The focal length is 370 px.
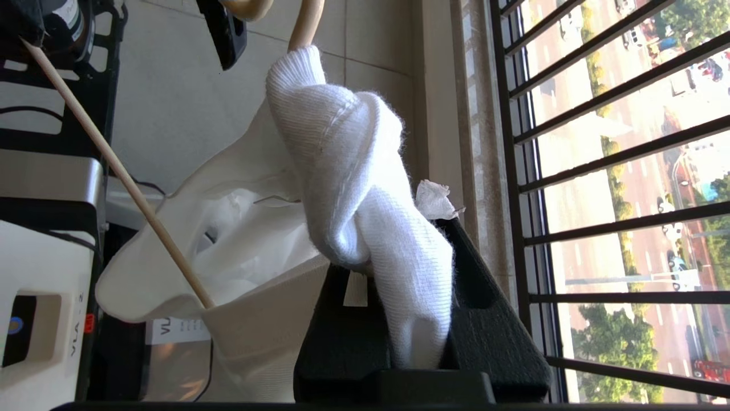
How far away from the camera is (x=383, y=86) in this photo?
1.237 metres

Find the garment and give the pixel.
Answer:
(354, 172)

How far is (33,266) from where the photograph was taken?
28.0 centimetres

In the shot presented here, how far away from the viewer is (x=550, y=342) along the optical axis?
0.810 metres

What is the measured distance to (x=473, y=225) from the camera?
0.877 meters
